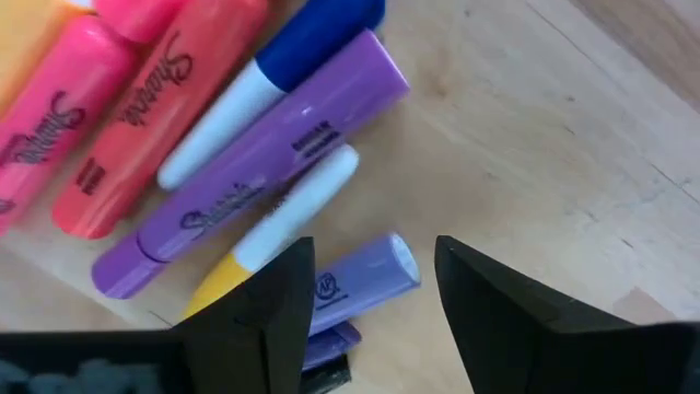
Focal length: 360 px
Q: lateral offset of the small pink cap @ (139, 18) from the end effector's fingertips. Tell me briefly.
For the small pink cap @ (139, 18): 0.063 m left.
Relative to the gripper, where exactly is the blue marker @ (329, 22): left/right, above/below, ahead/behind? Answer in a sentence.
Move the gripper 0.015 m left, 0.065 m up and 0.001 m back.
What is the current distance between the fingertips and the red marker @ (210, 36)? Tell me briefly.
Looks like 0.076 m.
